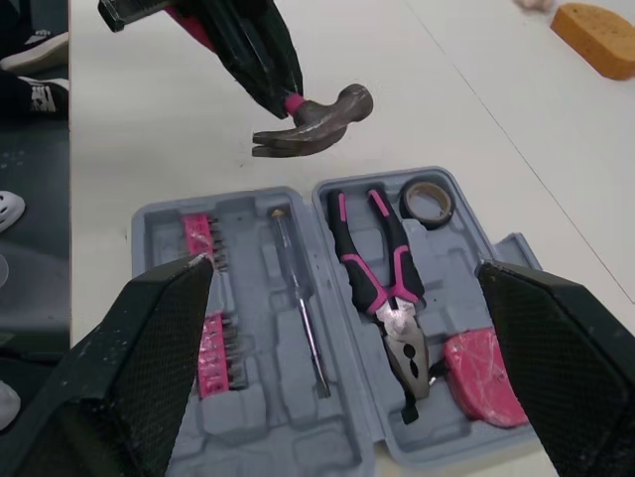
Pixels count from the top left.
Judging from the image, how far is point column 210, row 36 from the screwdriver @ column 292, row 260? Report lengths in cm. 14.1 cm
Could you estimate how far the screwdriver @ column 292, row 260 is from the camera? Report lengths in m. 0.265 m
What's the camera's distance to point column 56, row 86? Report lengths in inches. 45.6 in
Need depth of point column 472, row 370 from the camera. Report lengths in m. 0.231 m
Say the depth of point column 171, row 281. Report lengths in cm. 7.5 cm
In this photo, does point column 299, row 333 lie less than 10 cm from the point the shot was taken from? No
